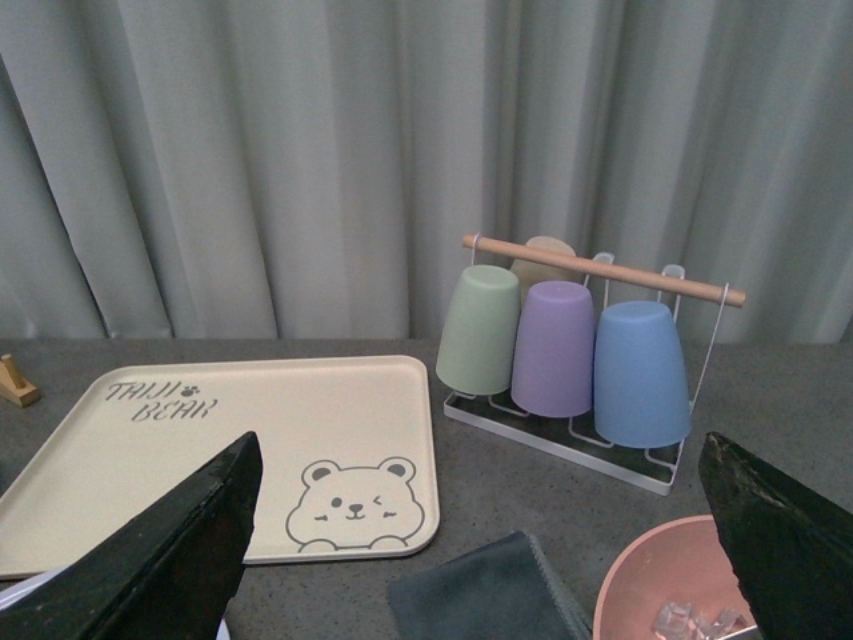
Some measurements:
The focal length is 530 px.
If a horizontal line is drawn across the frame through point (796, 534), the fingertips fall above it.
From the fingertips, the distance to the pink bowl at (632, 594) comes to 28 cm.
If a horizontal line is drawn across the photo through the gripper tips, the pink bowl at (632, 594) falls below it.
